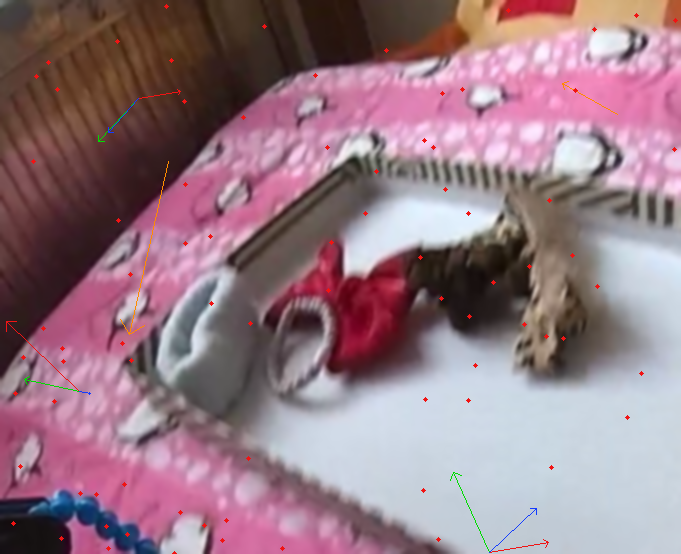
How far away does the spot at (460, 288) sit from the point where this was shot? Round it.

Approx. 33 cm

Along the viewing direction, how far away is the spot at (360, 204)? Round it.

Approx. 49 cm

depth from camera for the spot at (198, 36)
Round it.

Approx. 81 cm

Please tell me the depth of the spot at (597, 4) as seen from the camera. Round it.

Approx. 53 cm

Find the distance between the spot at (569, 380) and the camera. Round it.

Approx. 29 cm

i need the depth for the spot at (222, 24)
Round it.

Approx. 83 cm

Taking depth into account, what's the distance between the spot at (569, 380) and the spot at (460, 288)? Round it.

Approx. 7 cm

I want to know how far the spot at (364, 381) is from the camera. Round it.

Approx. 34 cm

